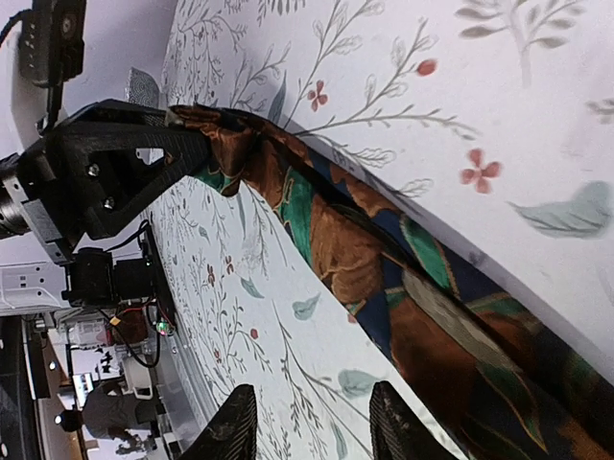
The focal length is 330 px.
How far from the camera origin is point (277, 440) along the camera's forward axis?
0.19 metres

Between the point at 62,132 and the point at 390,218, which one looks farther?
the point at 62,132

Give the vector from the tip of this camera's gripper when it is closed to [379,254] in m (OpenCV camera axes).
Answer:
(0.022, -0.043, 0.013)

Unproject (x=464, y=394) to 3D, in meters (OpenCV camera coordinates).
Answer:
(0.046, 0.050, 0.081)

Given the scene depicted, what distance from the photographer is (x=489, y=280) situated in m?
0.08

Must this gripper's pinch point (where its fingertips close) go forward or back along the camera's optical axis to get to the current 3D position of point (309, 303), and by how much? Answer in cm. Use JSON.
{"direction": "forward", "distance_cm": 6.0}

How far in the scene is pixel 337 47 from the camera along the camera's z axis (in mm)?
126

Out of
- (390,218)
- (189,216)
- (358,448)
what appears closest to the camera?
(390,218)

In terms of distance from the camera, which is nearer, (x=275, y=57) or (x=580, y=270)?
(x=580, y=270)

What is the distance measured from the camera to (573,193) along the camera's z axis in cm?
6.1

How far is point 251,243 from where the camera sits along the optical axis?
20.0 cm

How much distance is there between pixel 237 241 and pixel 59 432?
3883 millimetres

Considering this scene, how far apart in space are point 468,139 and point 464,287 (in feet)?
0.14

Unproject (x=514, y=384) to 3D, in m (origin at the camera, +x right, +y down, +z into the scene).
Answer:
(0.055, 0.042, 0.069)

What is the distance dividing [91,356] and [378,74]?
4.12 m

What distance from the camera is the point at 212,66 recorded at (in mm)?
249

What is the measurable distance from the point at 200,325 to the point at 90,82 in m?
0.45

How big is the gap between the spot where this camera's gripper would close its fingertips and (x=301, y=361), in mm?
72

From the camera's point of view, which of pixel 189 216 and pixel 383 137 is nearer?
pixel 383 137

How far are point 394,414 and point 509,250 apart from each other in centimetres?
5.2

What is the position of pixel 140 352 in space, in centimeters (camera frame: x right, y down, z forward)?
(-44.3, 32.9, 74.4)

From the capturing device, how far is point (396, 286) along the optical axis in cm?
10.1

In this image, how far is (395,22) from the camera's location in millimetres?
99

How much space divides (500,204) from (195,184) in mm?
268

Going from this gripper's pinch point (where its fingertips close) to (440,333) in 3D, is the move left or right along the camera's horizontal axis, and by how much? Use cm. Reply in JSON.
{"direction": "right", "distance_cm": 3.8}

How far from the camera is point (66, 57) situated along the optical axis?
4.95 inches

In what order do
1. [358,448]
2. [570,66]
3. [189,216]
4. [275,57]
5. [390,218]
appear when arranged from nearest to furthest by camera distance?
[570,66] → [390,218] → [358,448] → [275,57] → [189,216]
